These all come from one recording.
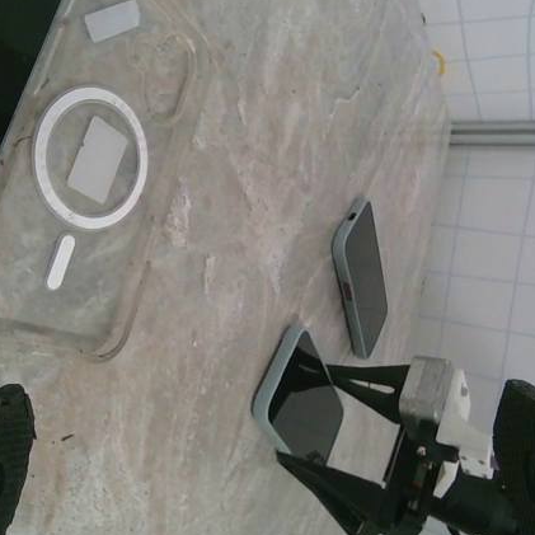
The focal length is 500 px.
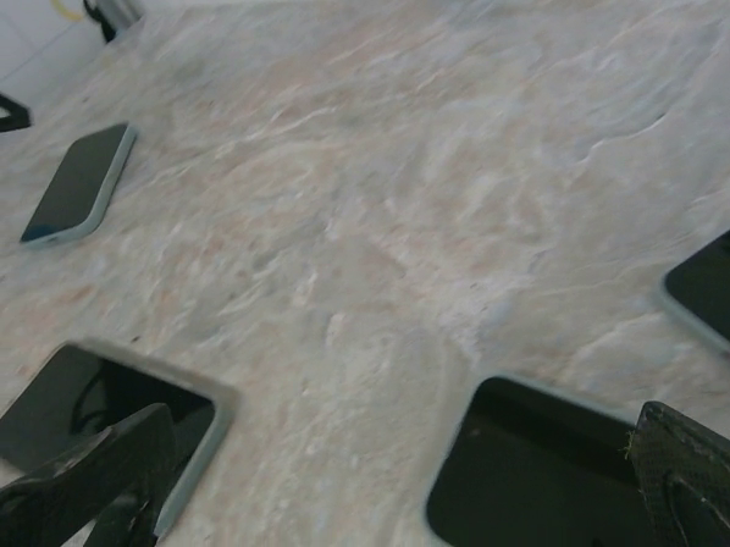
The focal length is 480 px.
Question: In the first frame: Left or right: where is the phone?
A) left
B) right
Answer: B)

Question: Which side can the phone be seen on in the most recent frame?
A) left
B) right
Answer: A)

